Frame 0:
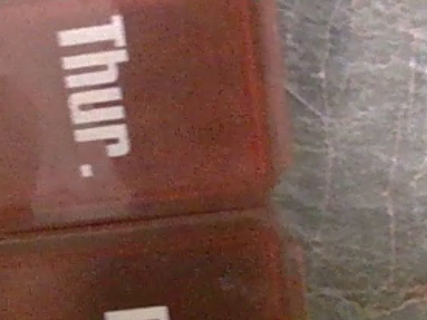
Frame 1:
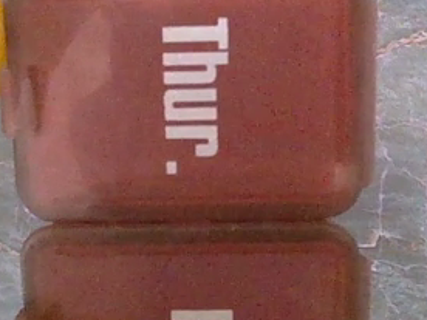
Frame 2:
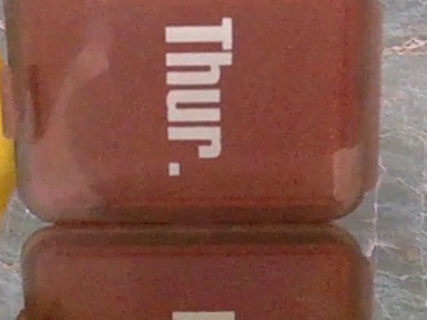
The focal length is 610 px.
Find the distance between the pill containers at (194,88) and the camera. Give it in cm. Approx. 6 cm
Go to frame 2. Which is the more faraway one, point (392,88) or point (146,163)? Point (392,88)
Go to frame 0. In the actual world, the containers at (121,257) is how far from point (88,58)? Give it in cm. Approx. 2 cm
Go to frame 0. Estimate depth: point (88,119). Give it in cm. Approx. 6 cm
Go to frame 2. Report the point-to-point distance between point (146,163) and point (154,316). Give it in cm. Approx. 2 cm
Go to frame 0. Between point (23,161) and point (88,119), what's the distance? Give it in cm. Approx. 1 cm
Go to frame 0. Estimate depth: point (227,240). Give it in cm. Approx. 7 cm
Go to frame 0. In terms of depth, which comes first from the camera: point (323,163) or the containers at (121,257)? The containers at (121,257)
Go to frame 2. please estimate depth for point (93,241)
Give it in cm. Approx. 7 cm
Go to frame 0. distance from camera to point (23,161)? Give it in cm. Approx. 7 cm
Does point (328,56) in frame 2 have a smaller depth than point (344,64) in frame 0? Yes
